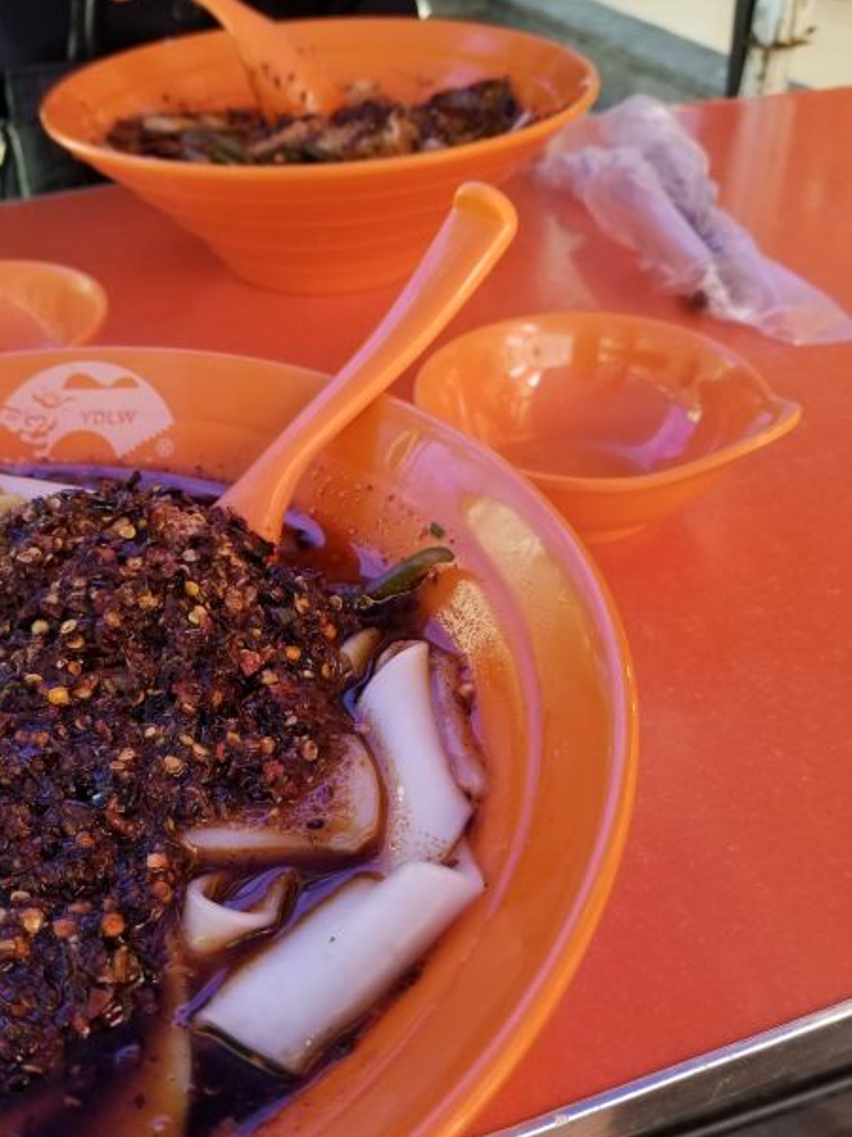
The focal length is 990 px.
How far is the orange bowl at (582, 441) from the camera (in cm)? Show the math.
Opposite edges: (413, 393), (799, 418)
Physical span ~ 12.8 cm
Apparent span = sqrt((799 - 413)**2 + (418 - 393)**2) = 387 px
Distance = focal length * physical span / apparent span = 990 * 12.8 / 387 = 32.7 cm
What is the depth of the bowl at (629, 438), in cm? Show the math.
Opposite edges: (414, 387), (799, 418)
Physical span ~ 12.8 cm
Apparent span = sqrt((799 - 414)**2 + (418 - 387)**2) = 386 px
Distance = focal length * physical span / apparent span = 990 * 12.8 / 386 = 32.8 cm
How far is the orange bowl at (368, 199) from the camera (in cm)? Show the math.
Opposite edges: (40, 108), (592, 105)
Physical span ~ 26.9 cm
Apparent span = sqrt((592 - 40)**2 + (108 - 105)**2) = 552 px
Distance = focal length * physical span / apparent span = 990 * 26.9 / 552 = 48.2 cm
